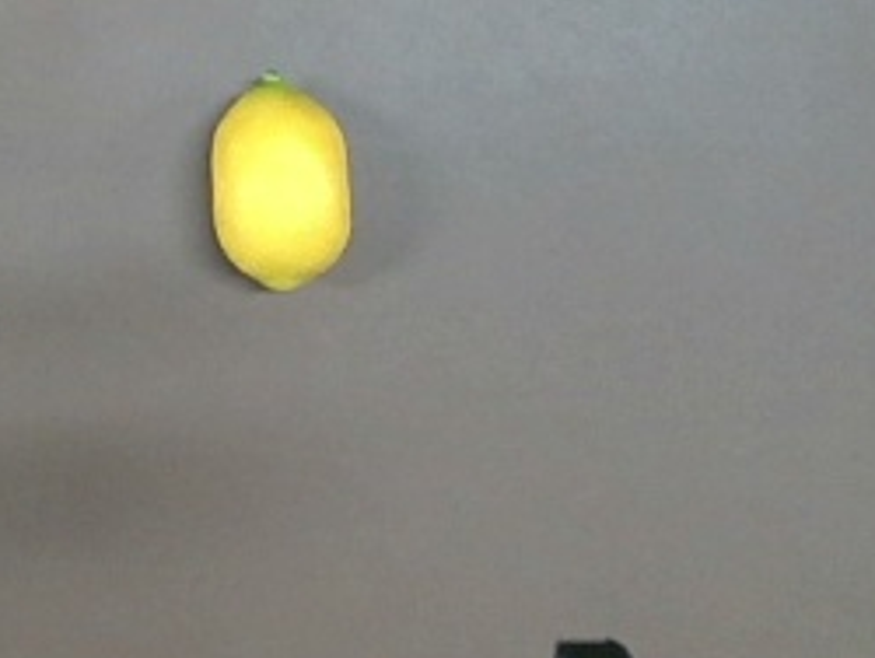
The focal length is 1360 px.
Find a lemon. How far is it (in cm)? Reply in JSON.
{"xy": [278, 145], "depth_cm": 55.1}
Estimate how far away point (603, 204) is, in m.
0.608
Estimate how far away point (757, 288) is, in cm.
60.7
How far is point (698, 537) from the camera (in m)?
0.613
